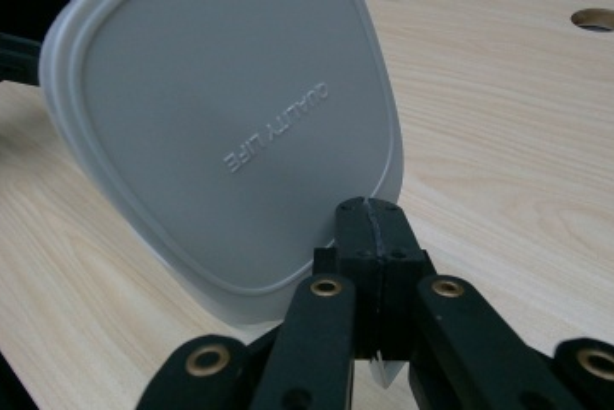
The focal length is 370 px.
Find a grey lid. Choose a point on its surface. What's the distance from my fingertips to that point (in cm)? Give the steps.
Where the fingertips would meet: at (363, 226), depth ≈ 11.2 cm
Grey lid: at (229, 146), depth ≈ 8.4 cm
Forward = object depth - fingertip depth = 8.4 - 11.2 = -2.8 cm
Right of the fingertips ≈ -3.2 cm
Down from the fingertips ≈ -2.0 cm
Straight-line distance = √(forward² + right² + down²) = √((-2.8)² + (-3.2)² + (-2.0)²) = 4.7 cm
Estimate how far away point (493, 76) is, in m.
0.326
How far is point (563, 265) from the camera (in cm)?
20.8
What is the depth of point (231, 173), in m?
0.086
